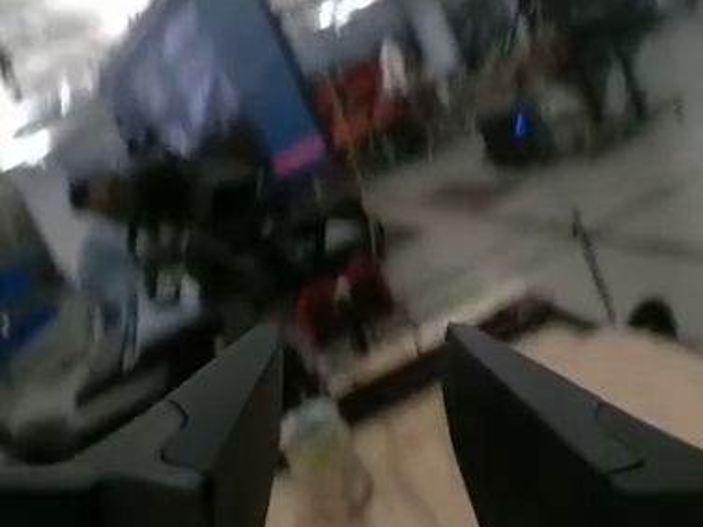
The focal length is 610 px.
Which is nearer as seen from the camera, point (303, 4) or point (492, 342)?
point (492, 342)

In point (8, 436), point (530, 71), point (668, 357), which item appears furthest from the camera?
point (530, 71)

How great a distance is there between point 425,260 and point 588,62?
185.0cm

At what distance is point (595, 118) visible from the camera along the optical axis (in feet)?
13.210

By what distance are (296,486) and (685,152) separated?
343.9cm

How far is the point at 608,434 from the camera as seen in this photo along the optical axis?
0.068m

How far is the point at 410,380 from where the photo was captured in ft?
2.696

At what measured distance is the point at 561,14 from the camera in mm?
3911

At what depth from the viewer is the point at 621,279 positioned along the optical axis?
2496 mm

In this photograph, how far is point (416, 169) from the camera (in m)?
4.078

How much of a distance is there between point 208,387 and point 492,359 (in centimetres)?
4.0

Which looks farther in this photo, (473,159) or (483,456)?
(473,159)

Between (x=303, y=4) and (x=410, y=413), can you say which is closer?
(x=410, y=413)

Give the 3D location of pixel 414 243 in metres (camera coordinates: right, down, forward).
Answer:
(0.362, -0.116, 3.606)

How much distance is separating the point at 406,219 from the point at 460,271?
3.552 feet

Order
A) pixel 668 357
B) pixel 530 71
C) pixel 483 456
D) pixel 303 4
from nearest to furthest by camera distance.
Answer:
pixel 483 456 → pixel 668 357 → pixel 303 4 → pixel 530 71

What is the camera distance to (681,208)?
2.866 meters

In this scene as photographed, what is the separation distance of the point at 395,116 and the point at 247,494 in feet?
13.198

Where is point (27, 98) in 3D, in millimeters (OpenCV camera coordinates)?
(-1809, -922, 3204)

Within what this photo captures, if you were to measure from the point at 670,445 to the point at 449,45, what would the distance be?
13.481 ft

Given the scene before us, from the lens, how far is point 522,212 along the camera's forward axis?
134.95 inches

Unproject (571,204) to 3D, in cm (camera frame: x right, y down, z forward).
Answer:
(120.3, -32.6, 341.1)

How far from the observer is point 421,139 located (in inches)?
158.32
